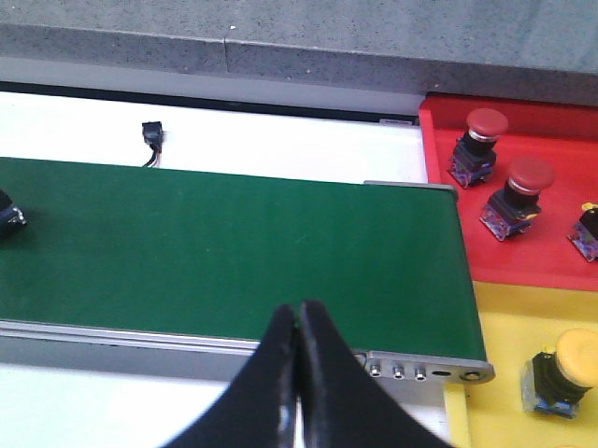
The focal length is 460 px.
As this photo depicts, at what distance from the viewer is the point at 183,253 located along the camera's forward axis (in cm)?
33.9

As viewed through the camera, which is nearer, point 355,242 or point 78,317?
point 78,317

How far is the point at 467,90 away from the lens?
493 mm

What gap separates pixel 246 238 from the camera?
1.147 feet

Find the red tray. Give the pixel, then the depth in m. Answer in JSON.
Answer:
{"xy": [542, 253], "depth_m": 0.427}

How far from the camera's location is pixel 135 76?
541mm

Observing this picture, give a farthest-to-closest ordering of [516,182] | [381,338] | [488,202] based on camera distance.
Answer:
[488,202], [516,182], [381,338]

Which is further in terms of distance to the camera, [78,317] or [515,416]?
[515,416]

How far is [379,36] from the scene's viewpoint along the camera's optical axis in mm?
495

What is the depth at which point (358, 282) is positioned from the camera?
32.7 cm

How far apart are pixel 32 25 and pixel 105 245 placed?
0.995 ft

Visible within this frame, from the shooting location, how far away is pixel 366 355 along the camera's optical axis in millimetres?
292

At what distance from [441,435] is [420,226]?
0.490 ft

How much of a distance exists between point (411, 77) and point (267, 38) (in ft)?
0.515

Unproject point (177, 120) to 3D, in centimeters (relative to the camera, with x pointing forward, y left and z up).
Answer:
(54.5, 14.0, 10.9)

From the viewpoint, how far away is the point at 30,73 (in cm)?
55.2

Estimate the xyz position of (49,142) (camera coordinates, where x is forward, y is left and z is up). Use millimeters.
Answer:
(516, 274, 79)

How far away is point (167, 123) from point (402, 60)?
273mm

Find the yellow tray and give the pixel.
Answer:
(495, 354)
